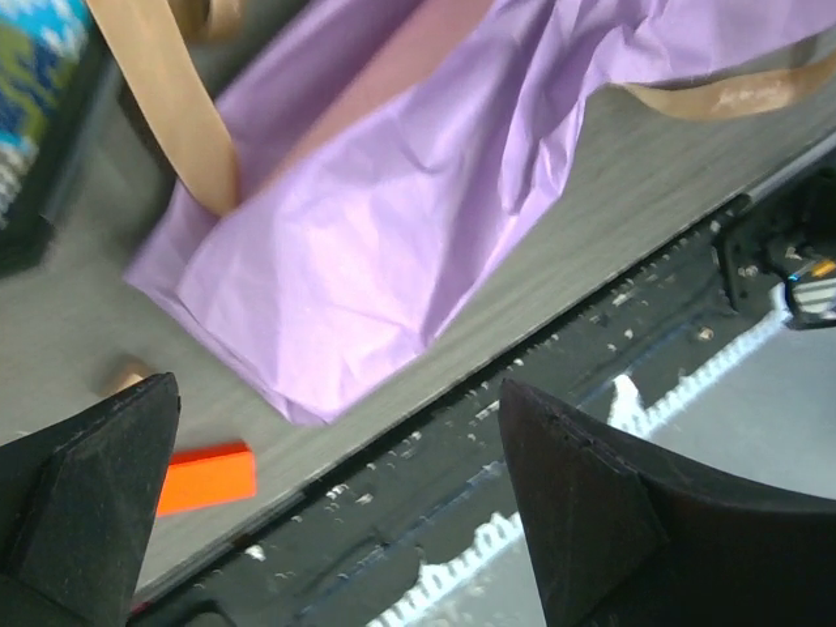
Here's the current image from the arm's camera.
[request] Which side of the frame should the arm head for if it wants to touch the tan satin ribbon at 759,92: right or left?
[reply] right
[request] Someone facing the camera is told to glance toward the tan satin ribbon at 759,92. With 12 o'clock straight ahead, should they glance nearer 3 o'clock or 9 o'clock?
[reply] 9 o'clock
